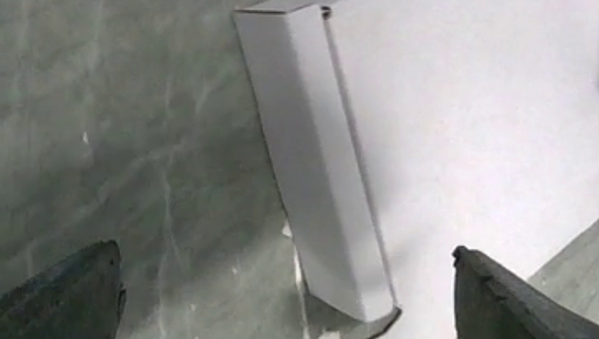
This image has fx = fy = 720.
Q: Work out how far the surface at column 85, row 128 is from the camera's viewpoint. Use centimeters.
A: about 15.2 cm
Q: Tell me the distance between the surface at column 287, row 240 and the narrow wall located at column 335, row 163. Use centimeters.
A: about 3.5 cm
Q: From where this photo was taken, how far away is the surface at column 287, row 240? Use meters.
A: about 0.191 m
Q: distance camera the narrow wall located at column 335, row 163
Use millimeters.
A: about 166 mm
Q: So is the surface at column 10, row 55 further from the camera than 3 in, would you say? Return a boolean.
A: true
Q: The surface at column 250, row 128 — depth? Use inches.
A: about 7.0 in
